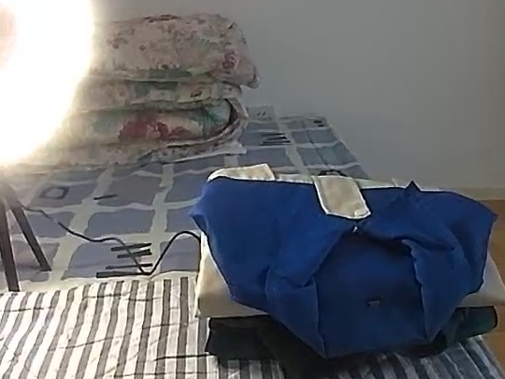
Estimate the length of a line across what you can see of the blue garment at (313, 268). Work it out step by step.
Actual span ≈ 27.3 cm
Endpoints: (218, 266), (483, 274)
Apparent span = √((483 − 218)² + (274 − 266)²) = 265 px
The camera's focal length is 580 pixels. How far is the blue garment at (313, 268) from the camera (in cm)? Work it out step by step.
Distance from the camera = focal length × actual span ÷ apparent span = 580 × 27.3 ÷ 265 = 59.8 cm
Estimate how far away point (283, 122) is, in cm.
152.3
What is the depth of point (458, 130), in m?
1.880
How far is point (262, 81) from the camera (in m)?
1.666
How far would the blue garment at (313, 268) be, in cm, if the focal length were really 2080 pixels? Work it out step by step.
Distance from the camera = focal length × actual span ÷ apparent span = 2080 × 27.3 ÷ 265 = 214.3 cm
